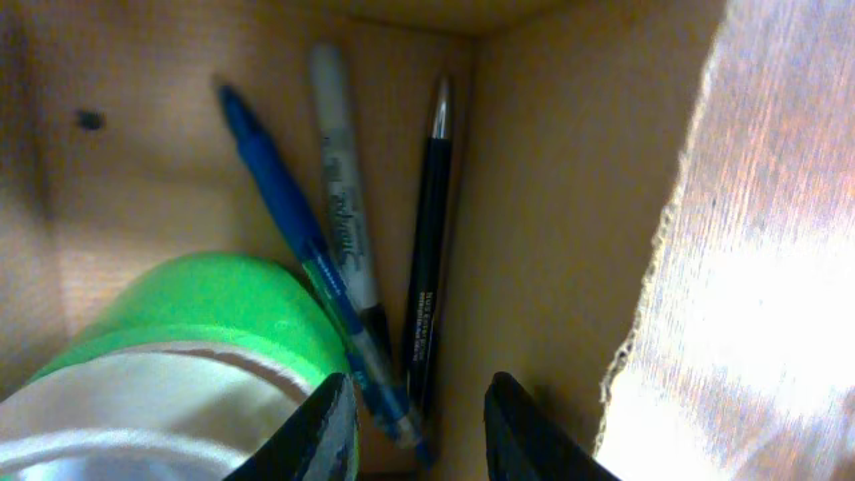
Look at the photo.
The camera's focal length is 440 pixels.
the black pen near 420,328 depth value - 16.7 cm
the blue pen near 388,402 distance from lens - 16.5 cm
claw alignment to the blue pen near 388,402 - 1.5 cm left, 5.6 cm down
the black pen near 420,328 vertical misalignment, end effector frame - 3.1 cm down
